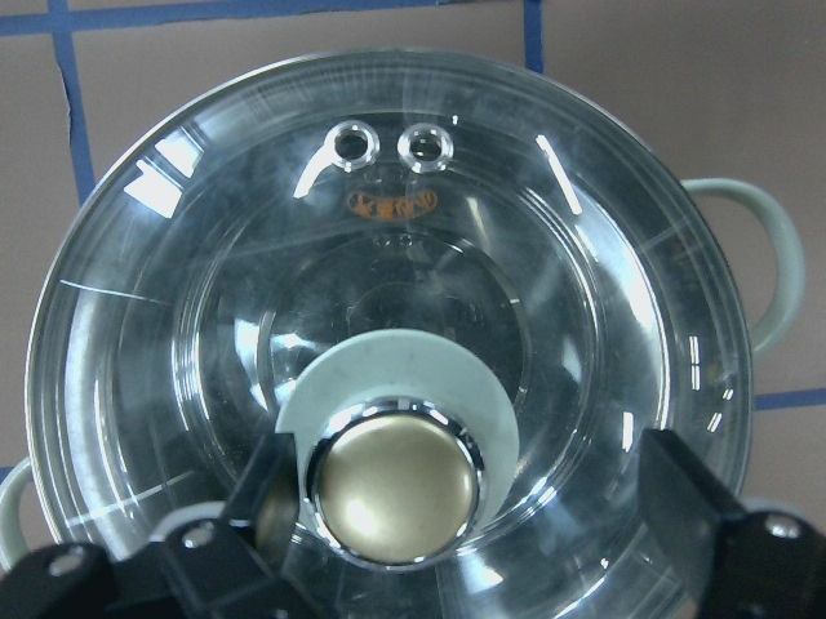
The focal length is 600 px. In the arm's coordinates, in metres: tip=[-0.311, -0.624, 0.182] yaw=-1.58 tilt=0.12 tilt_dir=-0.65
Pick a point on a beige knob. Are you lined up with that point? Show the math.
Beige knob: pixel (396, 482)
Where the gripper would land: (466, 453)
Error right in the image ≈ -0.019 m
Error up in the image ≈ -0.001 m
Image right, in the arm's axes = (cos(yaw), sin(yaw)) = (cos(-1.58), sin(-1.58)) = (-0.009, -1.000)
Image up, in the arm's axes = (-sin(yaw), cos(yaw)) = (1.000, -0.009)
Move = error right × image right + error up × image up = -0.019 × (-0.009, -1.000) + (-0.001) × (1.000, -0.009) = (-0.001, 0.019) m
Goal = tip + move = (-0.311, -0.624) + (-0.001, 0.019) = (-0.312, -0.605) m
Distance to move = √((-0.001)² + 0.019²) = 0.019 m
Lined up (within 0.02 m)? 0.019 < 0.02, so yes
